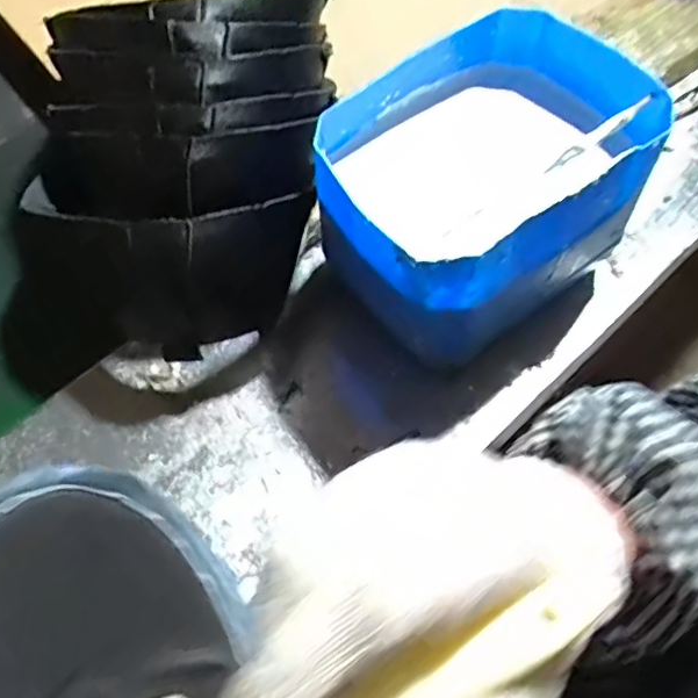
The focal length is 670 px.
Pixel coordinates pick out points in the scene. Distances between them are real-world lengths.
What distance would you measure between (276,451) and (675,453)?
9.69 inches

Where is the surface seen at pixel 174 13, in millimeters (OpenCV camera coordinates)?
(-104, -201, 400)

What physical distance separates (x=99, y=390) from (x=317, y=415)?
5.81 inches

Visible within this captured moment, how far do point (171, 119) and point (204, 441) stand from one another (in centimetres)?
19.6

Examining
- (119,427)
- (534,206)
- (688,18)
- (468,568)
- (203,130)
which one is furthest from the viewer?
(688,18)

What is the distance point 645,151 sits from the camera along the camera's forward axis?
0.370m

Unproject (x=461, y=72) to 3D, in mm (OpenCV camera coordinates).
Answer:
(75, -183, 447)

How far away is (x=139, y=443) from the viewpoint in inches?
16.86

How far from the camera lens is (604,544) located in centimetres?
22.4

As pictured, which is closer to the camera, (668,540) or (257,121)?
(668,540)

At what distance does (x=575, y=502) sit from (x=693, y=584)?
1.71 inches

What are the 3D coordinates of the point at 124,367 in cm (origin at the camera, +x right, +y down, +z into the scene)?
(-15.2, 1.3, 45.5)

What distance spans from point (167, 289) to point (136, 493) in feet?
0.458

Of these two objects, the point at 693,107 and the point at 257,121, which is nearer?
the point at 257,121

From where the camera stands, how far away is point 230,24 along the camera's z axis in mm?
402

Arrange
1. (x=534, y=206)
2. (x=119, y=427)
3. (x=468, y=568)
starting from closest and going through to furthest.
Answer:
1. (x=468, y=568)
2. (x=119, y=427)
3. (x=534, y=206)

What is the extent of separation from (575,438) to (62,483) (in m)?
0.210

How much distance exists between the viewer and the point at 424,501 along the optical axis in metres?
0.228

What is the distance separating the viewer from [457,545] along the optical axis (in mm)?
225

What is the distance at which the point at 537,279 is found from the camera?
15.97 inches

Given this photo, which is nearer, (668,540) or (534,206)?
(668,540)

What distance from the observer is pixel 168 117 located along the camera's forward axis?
389mm

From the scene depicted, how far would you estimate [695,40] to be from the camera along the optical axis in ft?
1.804
